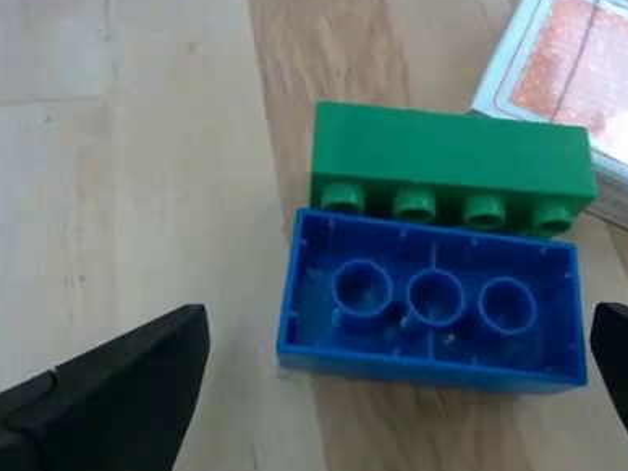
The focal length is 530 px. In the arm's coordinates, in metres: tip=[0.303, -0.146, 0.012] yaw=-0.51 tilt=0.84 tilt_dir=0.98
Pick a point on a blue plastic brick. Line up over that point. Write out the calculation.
Blue plastic brick: pixel (434, 298)
Where the gripper would land: (409, 326)
Gap right in the picture ≈ 0.006 m
Gap up in the picture ≈ 0.006 m
Picture right, in the arm's axes = (cos(yaw), sin(yaw)) = (cos(-0.51), sin(-0.51)) = (0.873, -0.488)
Picture up, in the arm's axes = (-sin(yaw), cos(yaw)) = (0.488, 0.873)
Move = gap right × picture right + gap up × picture up = 0.006 × (0.873, -0.488) + 0.006 × (0.488, 0.873) = (0.008, 0.002) m
New position = tip + move = (0.303, -0.146) + (0.008, 0.002) = (0.311, -0.144) m
Distance to move = √(0.008² + 0.002²) = 0.008 m
Lined up already (within 0.02 m)? 0.008 < 0.02, so yes
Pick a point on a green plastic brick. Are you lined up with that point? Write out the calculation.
Green plastic brick: pixel (452, 161)
Where the gripper would land: (409, 326)
Gap right in the picture ≈ 0.009 m
Gap up in the picture ≈ 0.034 m
Picture right, in the arm's axes = (cos(yaw), sin(yaw)) = (cos(-0.51), sin(-0.51)) = (0.873, -0.488)
Picture up, in the arm's axes = (-sin(yaw), cos(yaw)) = (0.488, 0.873)
Move = gap right × picture right + gap up × picture up = 0.009 × (0.873, -0.488) + 0.034 × (0.488, 0.873) = (0.024, 0.025) m
New position = tip + move = (0.303, -0.146) + (0.024, 0.025) = (0.327, -0.121) m
Distance to move = √(0.024² + 0.025²) = 0.035 m
Lined up (within 0.02 m)? 0.035 ≥ 0.02, so no
